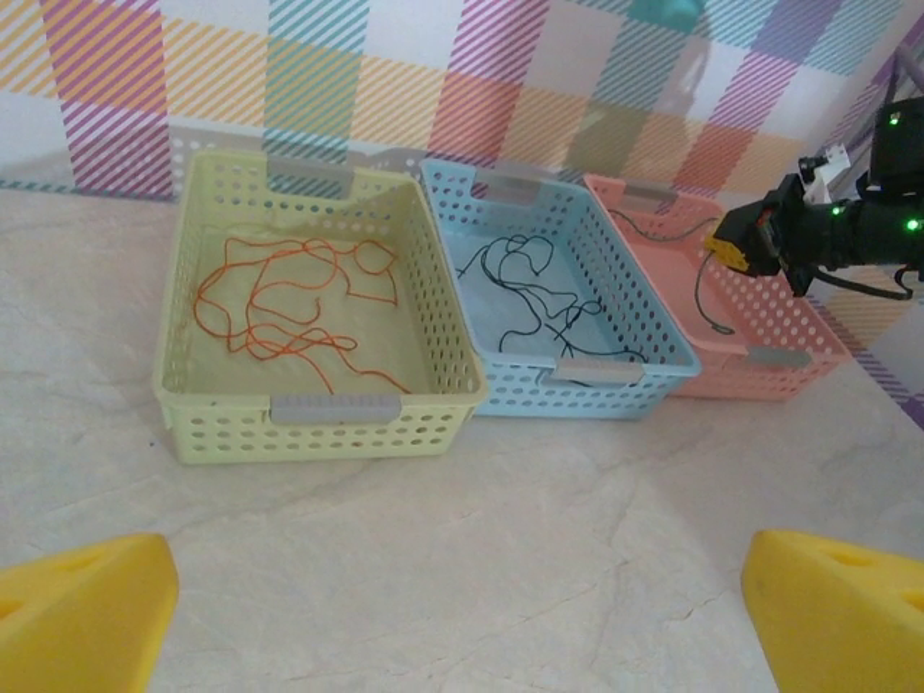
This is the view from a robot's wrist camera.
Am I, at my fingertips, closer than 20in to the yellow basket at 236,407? yes
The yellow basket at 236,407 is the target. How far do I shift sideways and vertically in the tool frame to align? 4.9in to the left, then 4.0in down
